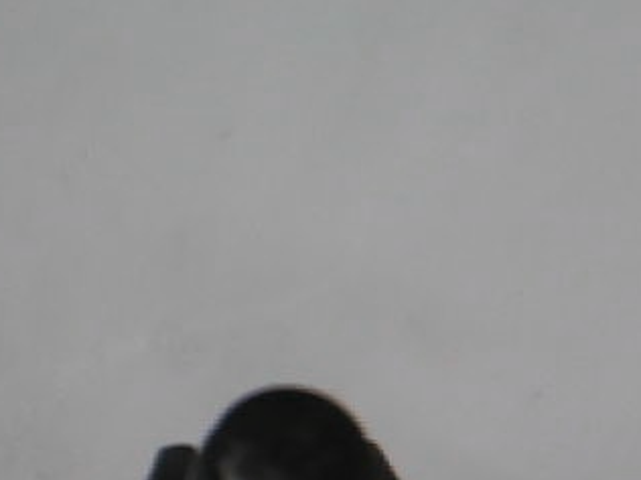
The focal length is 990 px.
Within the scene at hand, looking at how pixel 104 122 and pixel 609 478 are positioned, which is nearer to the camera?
pixel 609 478

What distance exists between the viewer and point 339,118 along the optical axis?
366mm

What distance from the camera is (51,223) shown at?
0.404m

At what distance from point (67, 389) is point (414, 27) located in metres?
0.185

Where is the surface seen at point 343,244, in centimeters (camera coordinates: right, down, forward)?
(0.8, 0.1, 33.7)

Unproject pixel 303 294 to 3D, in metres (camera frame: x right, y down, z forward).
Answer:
(-0.006, 0.018, 0.333)

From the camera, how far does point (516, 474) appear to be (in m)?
0.273

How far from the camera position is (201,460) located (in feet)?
0.249

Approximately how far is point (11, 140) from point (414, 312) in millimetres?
224

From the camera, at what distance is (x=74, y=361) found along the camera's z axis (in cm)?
36.0

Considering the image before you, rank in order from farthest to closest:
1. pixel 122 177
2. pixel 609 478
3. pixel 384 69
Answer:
pixel 122 177 > pixel 384 69 > pixel 609 478

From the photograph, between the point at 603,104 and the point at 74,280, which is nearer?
the point at 603,104

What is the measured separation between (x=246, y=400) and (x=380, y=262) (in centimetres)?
25.0

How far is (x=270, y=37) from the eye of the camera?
1.322 ft

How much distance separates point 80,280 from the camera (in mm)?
380

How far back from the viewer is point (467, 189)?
328 mm

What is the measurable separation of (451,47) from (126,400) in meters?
0.170

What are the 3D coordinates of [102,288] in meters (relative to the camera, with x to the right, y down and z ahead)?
(-0.083, 0.018, 0.373)

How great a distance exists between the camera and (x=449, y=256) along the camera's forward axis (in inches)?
12.50

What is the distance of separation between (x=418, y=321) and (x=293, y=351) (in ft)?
0.142

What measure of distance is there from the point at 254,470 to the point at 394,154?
0.279 metres

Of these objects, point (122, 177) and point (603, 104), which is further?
point (122, 177)

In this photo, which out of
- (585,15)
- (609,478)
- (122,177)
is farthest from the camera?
(122,177)
